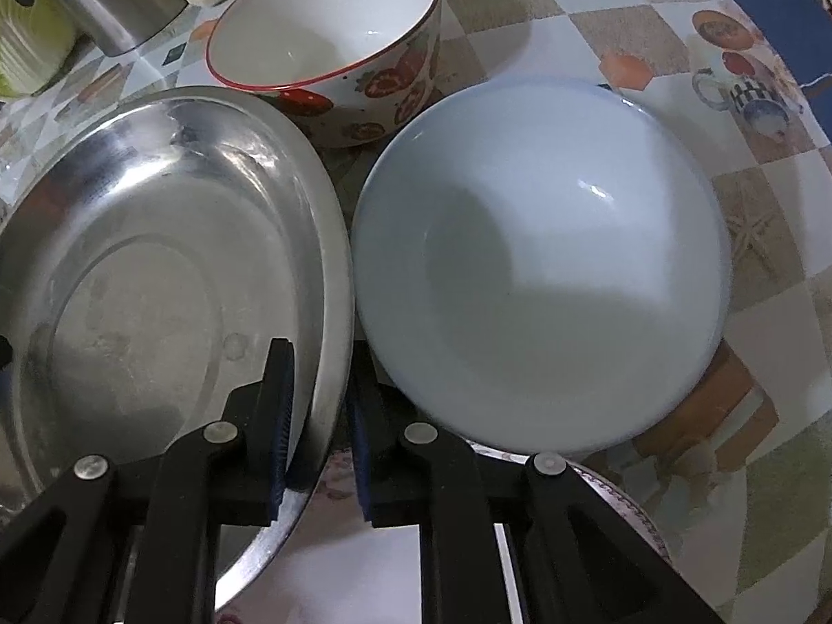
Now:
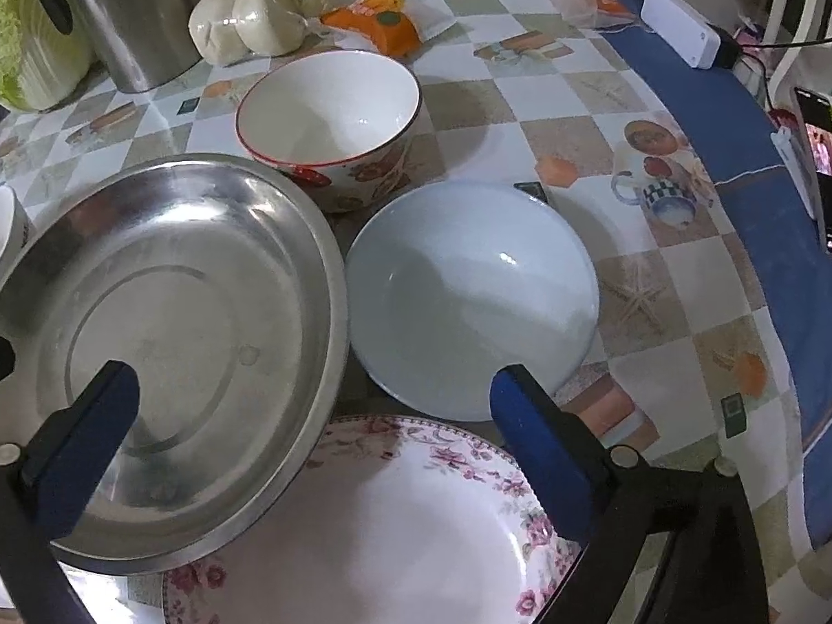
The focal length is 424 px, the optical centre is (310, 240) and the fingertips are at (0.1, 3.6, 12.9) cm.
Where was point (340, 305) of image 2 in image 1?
[337, 270]
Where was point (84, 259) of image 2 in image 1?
[56, 241]
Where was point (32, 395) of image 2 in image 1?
[13, 409]
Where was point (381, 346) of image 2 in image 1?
[420, 341]
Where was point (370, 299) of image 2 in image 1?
[397, 266]
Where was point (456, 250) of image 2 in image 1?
[516, 181]
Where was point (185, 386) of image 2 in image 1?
[163, 393]
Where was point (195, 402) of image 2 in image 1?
[176, 414]
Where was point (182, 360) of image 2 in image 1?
[158, 359]
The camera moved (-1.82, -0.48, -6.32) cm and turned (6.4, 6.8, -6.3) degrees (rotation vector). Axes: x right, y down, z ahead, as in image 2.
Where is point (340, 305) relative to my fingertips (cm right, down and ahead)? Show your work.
In image 1: (337, 270)
Lens distortion: small
Without the rotation = (337, 270) rotated by (-6.4, -6.8, 6.3) degrees = (281, 318)
Parallax in x = 281 - 340 = -59 px
Pixels from centre = 281 - 310 = -29 px
Depth = (focal length * move right - pixels from centre * move ahead) / parallax = (424 * (-1.82) - (-29) * (-6.32)) / (-59) = (-771.68 - 183.28) / (-59) = -954.96 / (-59) = 16.2 cm
Right of the camera = (x - centre x) * depth / focal length = (340 - 310) * 16.2 / 424 = 1.1 cm
Down from the camera = (y - centre y) * depth / focal length = (305 - 240) * 16.2 / 424 = 2.5 cm
Offset = (right, down, depth) - fingertips = (1.1, 2.5, 16.2) - (0.1, 3.6, 12.9) = (1.0, -1.1, 3.3) cm
Between the fingers? no
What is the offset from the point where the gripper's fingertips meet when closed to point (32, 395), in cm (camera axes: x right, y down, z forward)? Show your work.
In image 1: (13, 409)
Lens distortion: too large to triangulate
Depth ≈ 19.9 cm
Right of the camera ≈ -16.5 cm
Down from the camera ≈ 9.2 cm
Offset = (right, down, depth) - fingertips = (-16.5, 9.2, 19.9) - (0.1, 3.6, 12.9) = (-16.6, 5.6, 7.0) cm
Between the fingers? no
